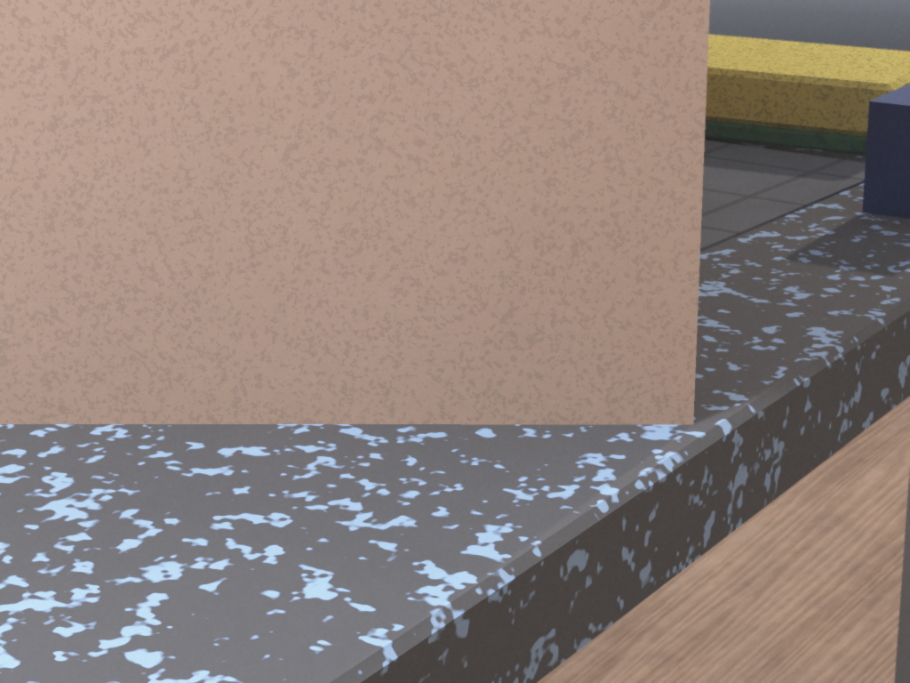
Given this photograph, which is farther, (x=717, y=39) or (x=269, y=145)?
(x=717, y=39)

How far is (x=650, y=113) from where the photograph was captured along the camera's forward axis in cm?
45.6

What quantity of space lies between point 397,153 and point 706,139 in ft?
1.058

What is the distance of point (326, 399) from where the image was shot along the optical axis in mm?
474

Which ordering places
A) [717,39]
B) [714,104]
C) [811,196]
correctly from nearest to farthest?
[811,196] < [714,104] < [717,39]

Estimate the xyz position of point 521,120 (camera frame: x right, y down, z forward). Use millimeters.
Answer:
(14, -46, 456)

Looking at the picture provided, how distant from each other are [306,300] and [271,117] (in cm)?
4.0

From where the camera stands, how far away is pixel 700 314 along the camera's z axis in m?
0.558

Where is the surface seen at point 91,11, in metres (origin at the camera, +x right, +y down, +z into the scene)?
(-0.075, -0.068, 0.449)

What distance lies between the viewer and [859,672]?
244.8cm

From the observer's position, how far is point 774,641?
252.5cm

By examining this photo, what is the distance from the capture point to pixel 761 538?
2822 mm

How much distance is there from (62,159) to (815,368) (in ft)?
0.608

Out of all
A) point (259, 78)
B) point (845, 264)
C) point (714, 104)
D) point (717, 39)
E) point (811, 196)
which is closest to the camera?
point (259, 78)

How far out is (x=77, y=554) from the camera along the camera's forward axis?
0.406 meters

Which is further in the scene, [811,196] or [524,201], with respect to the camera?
[811,196]

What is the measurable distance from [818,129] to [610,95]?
0.301 meters

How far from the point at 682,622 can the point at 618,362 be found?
7.025 ft

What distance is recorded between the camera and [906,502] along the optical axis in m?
2.947

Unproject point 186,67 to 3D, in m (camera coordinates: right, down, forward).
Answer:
(-0.056, -0.057, 0.452)

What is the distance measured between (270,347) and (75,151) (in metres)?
0.059

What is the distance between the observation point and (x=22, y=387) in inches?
18.62

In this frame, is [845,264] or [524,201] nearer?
[524,201]
